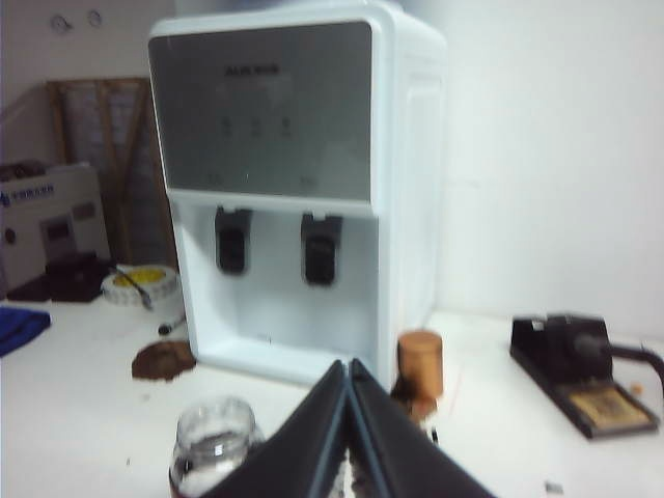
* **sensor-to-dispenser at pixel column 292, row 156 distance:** 432 mm.
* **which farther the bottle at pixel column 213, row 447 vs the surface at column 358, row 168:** The surface at column 358, row 168.
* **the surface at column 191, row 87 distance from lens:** 448 mm.
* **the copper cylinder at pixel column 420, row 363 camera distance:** 491 mm.
